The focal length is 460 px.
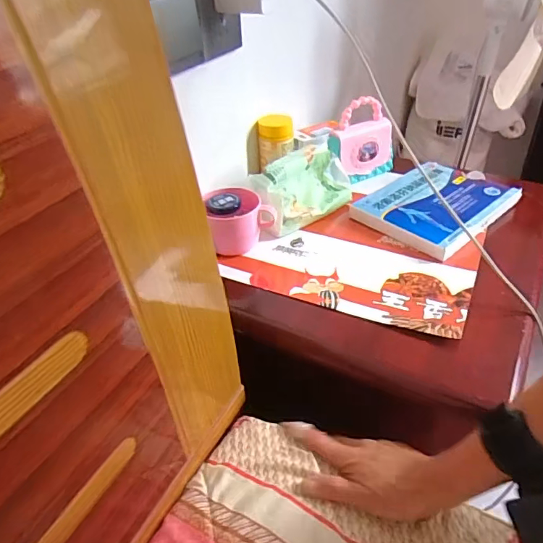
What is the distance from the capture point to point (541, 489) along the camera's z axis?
1.030 ft

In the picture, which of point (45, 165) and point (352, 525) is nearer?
point (45, 165)

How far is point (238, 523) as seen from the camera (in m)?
0.382

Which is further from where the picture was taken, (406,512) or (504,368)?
(504,368)

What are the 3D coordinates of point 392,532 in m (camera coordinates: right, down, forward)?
(0.098, 0.212, 0.371)

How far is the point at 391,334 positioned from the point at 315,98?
0.760 metres

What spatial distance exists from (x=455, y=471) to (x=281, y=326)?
0.715 ft

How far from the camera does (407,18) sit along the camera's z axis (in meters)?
1.389

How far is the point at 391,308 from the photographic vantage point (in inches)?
19.66

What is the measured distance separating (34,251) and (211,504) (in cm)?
27.4

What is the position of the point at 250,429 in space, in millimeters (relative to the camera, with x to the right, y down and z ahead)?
(-21, 159, 458)

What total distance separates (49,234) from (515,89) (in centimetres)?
90.0

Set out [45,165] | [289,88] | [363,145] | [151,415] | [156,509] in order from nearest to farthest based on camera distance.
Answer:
[45,165] < [151,415] < [156,509] < [363,145] < [289,88]

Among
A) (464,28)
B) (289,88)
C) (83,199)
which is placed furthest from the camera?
(464,28)

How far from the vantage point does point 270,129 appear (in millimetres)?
655

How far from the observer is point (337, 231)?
63.7cm

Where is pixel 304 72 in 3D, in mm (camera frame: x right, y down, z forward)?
(71, -432, 987)

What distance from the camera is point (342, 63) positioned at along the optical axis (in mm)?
996

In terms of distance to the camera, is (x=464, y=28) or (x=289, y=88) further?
(x=464, y=28)

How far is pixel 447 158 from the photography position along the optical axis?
1393 millimetres

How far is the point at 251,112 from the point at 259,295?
655 mm

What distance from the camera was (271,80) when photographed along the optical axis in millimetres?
980

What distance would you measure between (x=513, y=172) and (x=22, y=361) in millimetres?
1470
